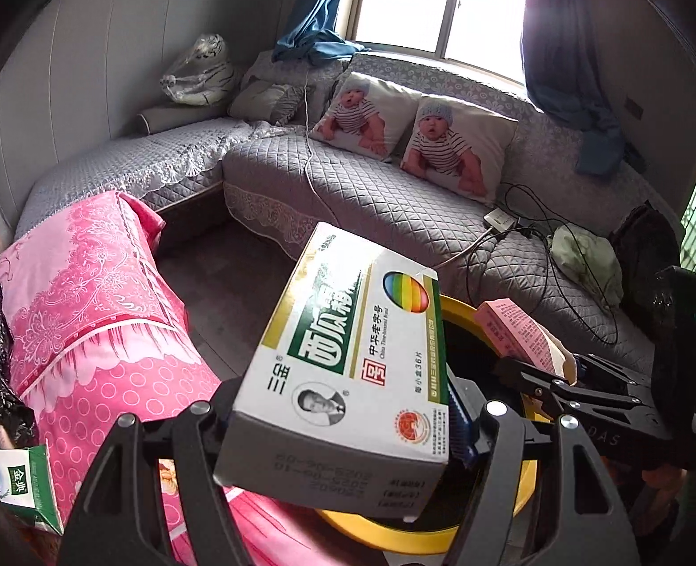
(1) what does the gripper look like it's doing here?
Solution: it seems to be dropping a box into a bin, or lifting it out.
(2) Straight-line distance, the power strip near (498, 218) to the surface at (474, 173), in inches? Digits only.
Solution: 8.1
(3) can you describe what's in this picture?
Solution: a black gripper holds a white and green box with chinese writing over a yellow-rimmed bin, with a pink patterned cover on the left and a grey quilted sofa with baby photo pillows behind.
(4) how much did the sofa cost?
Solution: can't tell from the photo.
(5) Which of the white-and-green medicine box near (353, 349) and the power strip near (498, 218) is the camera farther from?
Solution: power strip
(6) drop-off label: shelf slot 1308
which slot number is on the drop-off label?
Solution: slot 1308
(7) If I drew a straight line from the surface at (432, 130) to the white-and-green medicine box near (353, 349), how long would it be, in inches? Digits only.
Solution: 39.7
